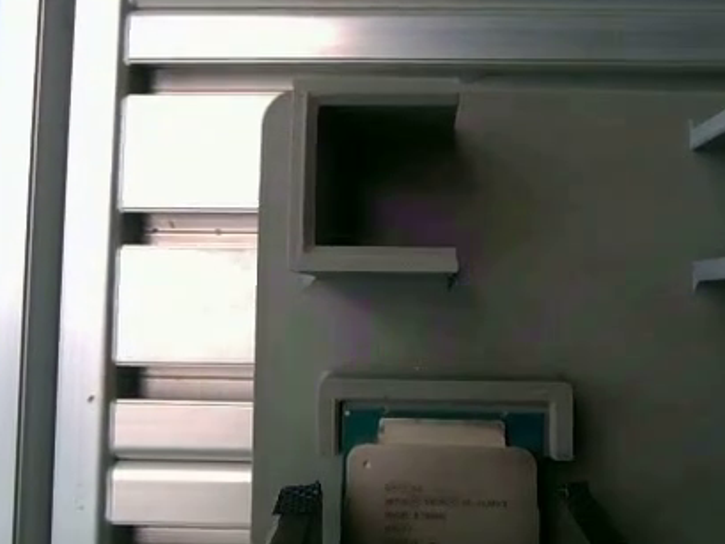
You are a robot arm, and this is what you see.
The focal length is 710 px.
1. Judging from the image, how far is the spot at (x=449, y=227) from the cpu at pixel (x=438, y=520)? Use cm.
About 6.8 centimetres.
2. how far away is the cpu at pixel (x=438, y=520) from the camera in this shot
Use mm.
That's 156 millimetres.
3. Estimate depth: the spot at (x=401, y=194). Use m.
It's about 0.175 metres away.
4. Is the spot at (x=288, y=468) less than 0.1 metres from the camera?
No
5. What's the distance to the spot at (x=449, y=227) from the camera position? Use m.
About 0.174 metres.
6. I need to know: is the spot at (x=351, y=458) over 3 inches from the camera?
Yes
